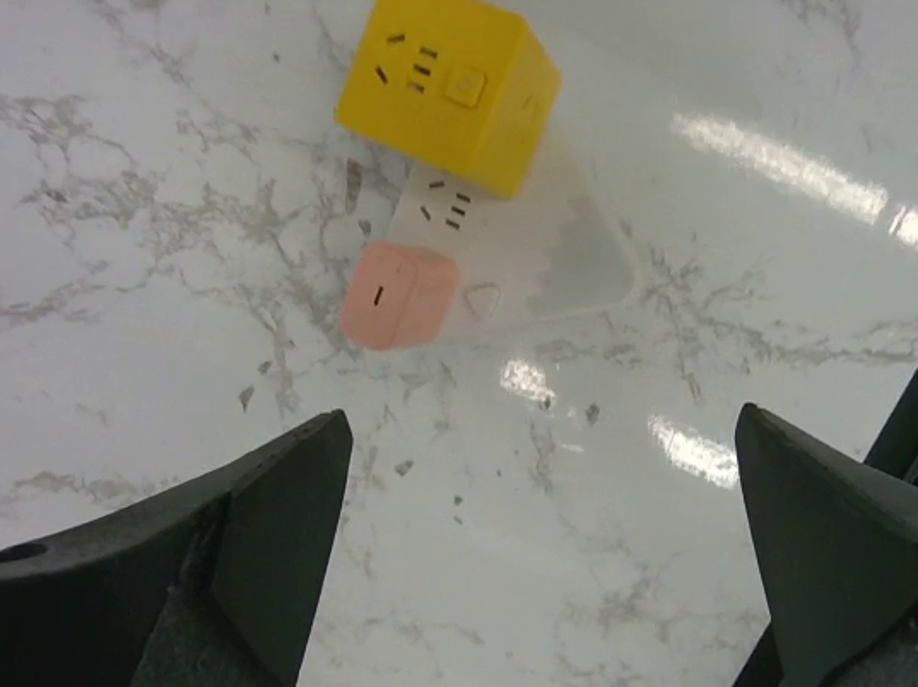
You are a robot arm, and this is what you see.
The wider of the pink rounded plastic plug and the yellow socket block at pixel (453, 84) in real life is the yellow socket block.
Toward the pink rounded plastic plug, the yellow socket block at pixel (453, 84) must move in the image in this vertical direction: down.
